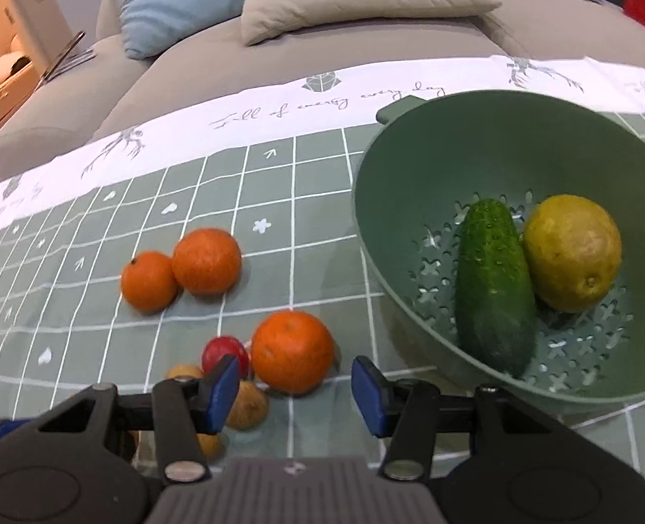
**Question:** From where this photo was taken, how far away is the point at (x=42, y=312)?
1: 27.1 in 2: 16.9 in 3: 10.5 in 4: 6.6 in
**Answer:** 3

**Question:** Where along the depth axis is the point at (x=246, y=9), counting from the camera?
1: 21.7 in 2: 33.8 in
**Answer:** 1

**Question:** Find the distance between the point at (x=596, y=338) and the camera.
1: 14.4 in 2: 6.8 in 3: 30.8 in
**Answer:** 2

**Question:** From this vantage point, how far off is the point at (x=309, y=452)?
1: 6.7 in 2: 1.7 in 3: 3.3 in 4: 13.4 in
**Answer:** 1

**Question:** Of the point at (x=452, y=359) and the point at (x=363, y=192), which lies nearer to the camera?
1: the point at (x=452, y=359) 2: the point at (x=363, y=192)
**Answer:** 1

